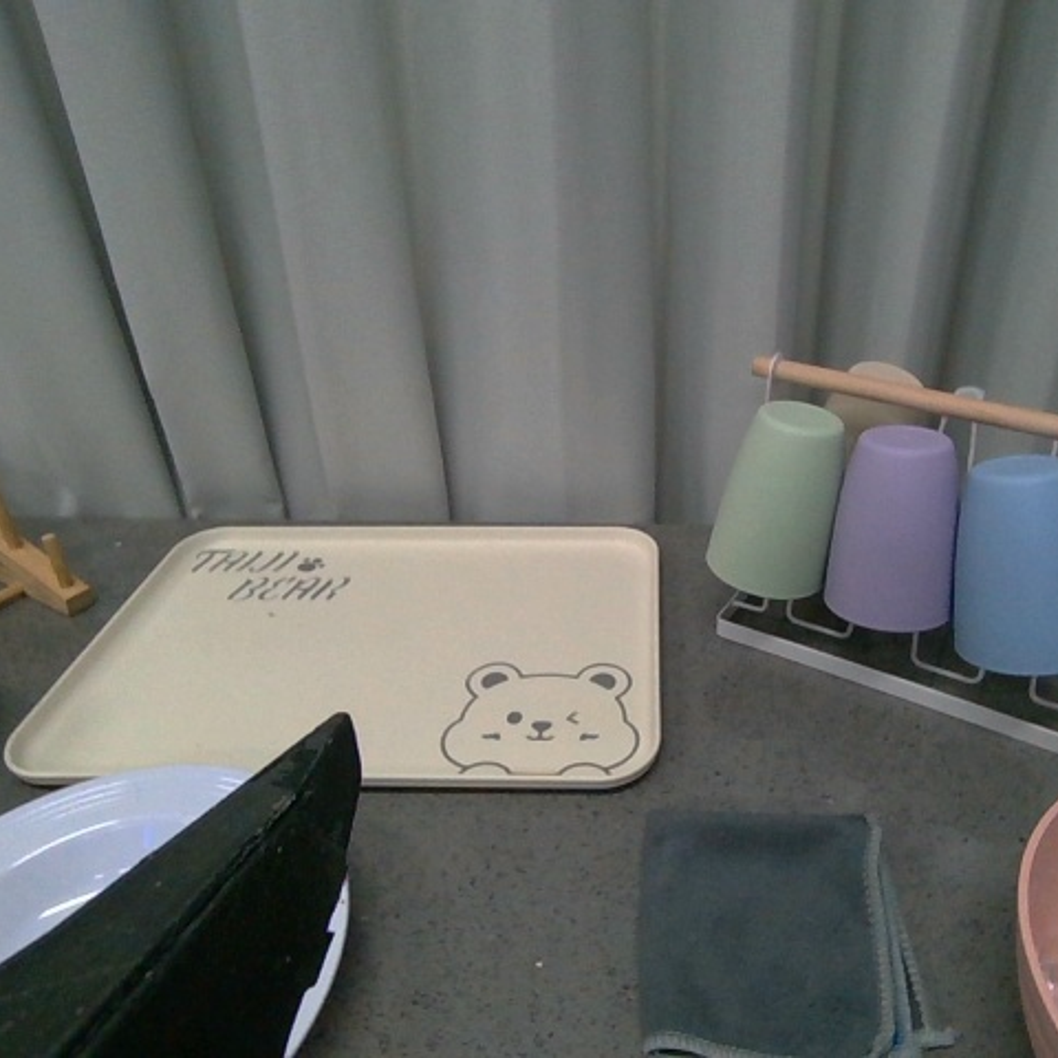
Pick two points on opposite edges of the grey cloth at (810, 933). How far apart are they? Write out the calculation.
Actual span ≈ 12.2 cm
Endpoints: (638, 933), (904, 933)
Apparent span = 904 − 638 = 266 px
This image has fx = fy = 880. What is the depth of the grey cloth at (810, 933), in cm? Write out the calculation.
Depth = focal length × actual span ÷ apparent span = 880 × 12.2 ÷ 266 = 40.4 cm
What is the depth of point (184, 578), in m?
0.68
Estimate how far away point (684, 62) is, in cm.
59.1
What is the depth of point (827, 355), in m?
0.71
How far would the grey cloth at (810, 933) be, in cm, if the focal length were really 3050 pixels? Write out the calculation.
Depth = focal length × actual span ÷ apparent span = 3050 × 12.2 ÷ 266 = 139.9 cm
